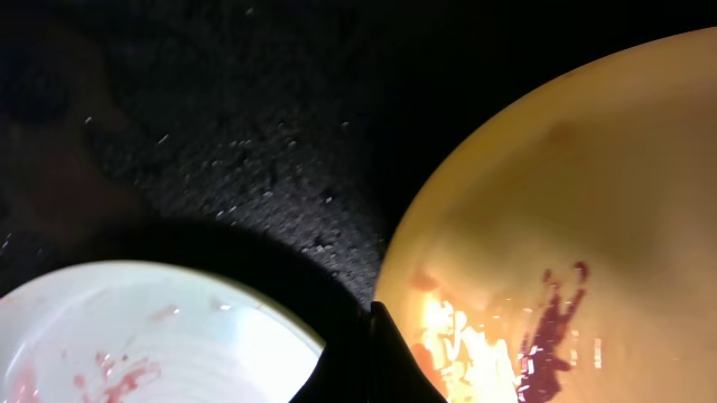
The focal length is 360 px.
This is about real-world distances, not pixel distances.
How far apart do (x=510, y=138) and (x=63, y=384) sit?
189 mm

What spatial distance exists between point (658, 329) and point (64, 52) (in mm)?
221

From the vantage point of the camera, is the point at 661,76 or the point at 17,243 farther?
the point at 17,243

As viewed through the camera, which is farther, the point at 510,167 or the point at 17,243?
the point at 17,243

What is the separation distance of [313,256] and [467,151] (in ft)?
0.212

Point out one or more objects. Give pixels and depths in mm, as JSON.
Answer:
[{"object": "tray", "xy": [549, 213], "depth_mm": 108}, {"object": "mint plate", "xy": [146, 335], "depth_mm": 136}]

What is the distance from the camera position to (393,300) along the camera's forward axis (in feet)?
0.387

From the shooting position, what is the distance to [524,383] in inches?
4.55

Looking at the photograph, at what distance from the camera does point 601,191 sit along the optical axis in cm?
10.6

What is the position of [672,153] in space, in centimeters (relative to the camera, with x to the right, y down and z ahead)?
(9.0, -1.3, 10.1)

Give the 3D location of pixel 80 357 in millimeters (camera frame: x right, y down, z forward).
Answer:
(-107, 62, 140)

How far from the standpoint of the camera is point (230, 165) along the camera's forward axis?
13.2 centimetres

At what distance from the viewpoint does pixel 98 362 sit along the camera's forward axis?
140 mm

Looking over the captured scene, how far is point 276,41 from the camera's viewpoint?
0.406 feet

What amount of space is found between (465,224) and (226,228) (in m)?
0.085

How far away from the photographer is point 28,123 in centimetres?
13.7

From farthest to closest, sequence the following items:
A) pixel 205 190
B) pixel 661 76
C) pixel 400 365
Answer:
pixel 205 190 > pixel 661 76 > pixel 400 365

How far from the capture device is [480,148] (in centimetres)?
10.9
